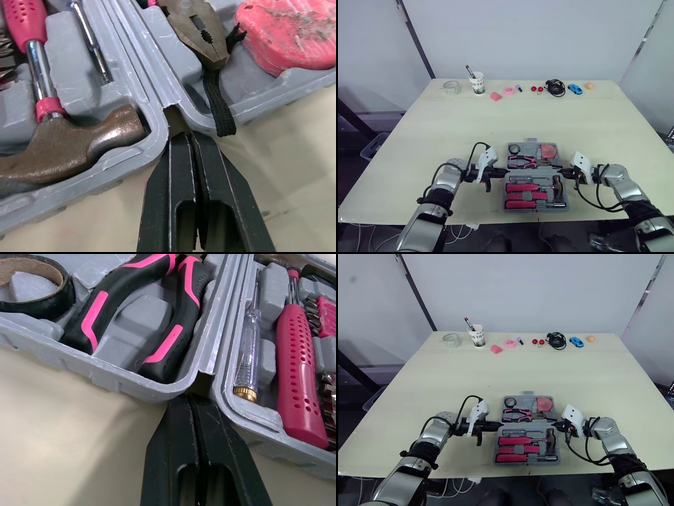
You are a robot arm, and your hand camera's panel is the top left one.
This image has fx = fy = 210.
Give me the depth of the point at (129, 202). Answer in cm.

about 9.3 centimetres

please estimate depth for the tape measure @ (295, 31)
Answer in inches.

about 4.0 inches

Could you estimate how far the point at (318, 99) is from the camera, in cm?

about 10.8 centimetres

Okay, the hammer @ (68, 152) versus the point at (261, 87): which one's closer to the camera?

the hammer @ (68, 152)

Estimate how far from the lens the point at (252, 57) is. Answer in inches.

about 4.4 inches

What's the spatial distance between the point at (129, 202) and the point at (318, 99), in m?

about 0.110 metres

